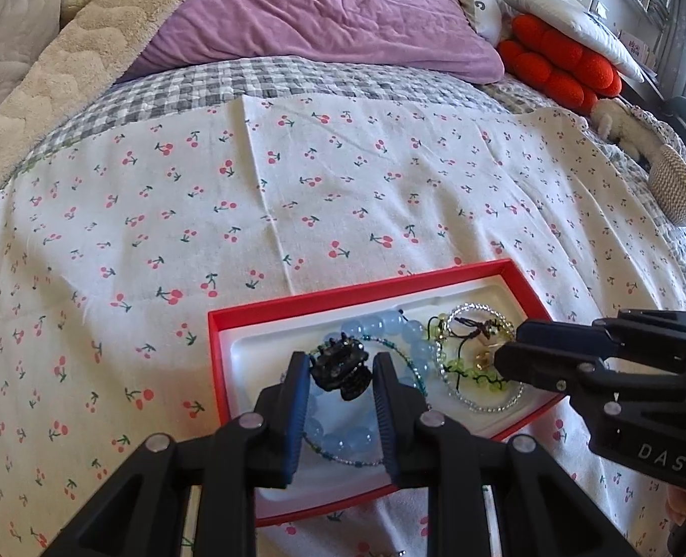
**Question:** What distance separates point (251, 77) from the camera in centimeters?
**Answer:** 30.3cm

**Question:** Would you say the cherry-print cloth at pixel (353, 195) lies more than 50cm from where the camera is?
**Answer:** nope

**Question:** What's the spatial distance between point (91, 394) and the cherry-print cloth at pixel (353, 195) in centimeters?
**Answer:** 24.1cm

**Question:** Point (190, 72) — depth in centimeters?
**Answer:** 30.8cm

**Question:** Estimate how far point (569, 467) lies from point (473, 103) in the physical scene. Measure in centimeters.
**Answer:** 47.2cm

